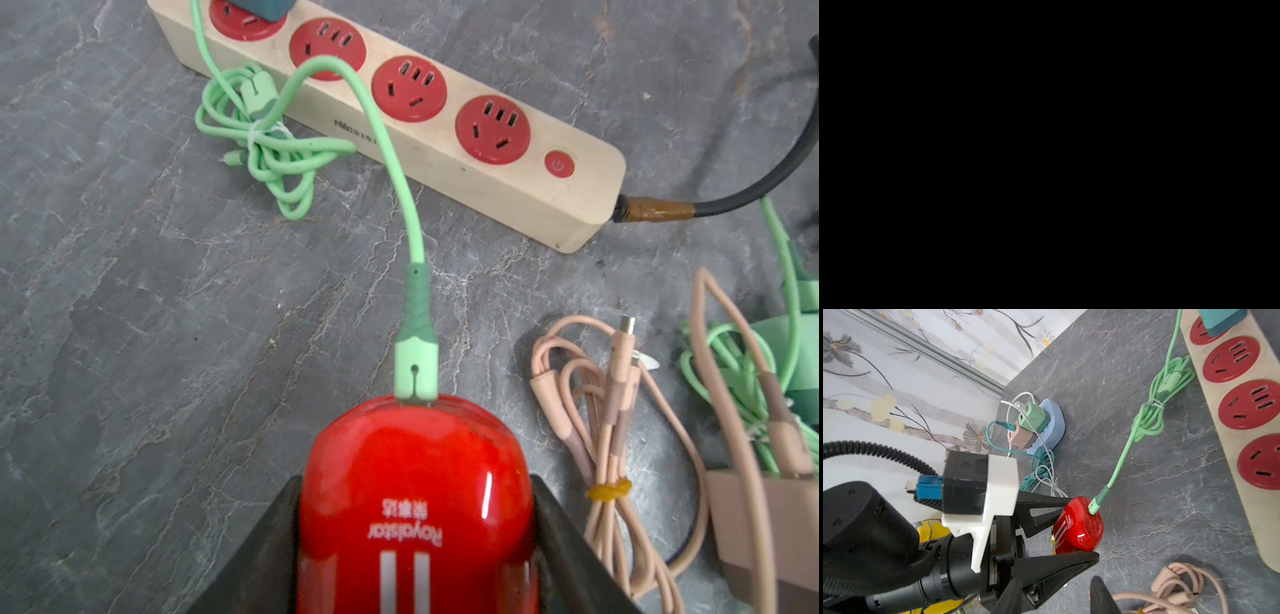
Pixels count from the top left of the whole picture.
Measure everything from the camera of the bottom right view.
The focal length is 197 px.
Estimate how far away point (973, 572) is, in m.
0.17
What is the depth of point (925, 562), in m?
0.17
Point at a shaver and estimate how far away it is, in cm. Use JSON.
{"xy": [1076, 530], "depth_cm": 17.0}
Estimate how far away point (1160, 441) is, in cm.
22.4
